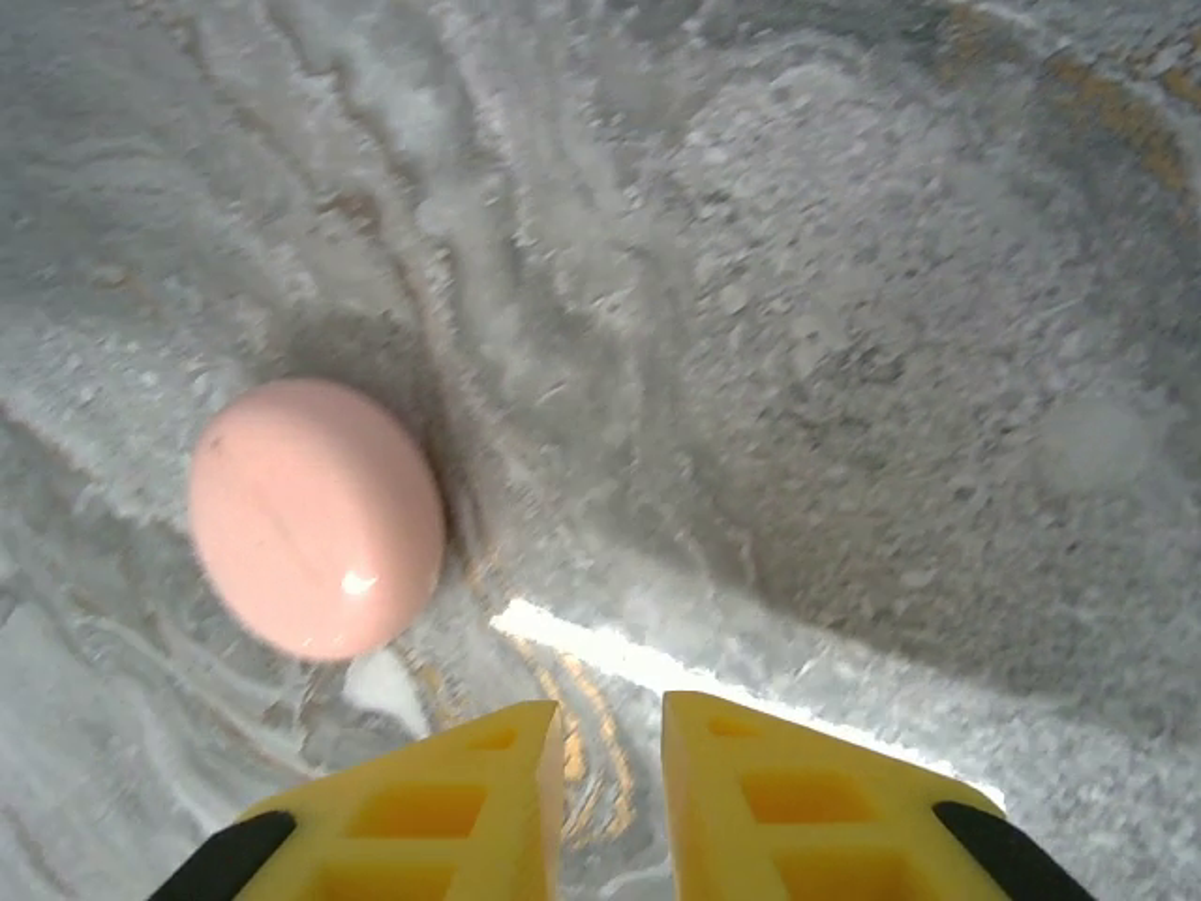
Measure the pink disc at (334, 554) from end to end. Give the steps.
Actual size ≈ 4.7 cm
Edges: (252, 391), (379, 644)
Size in the image = √((379 - 252)² + (644 - 391)²) = 283 px
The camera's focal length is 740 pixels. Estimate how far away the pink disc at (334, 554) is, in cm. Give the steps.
Depth = focal length · actual size / size in the image = 740 · 4.7 / 283 = 12.3 cm
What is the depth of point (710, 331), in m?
0.10
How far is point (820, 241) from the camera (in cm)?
9.6
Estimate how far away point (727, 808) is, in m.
0.06
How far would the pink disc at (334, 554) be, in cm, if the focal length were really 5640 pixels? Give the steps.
Depth = focal length · actual size / size in the image = 5640 · 4.7 / 283 = 93.7 cm
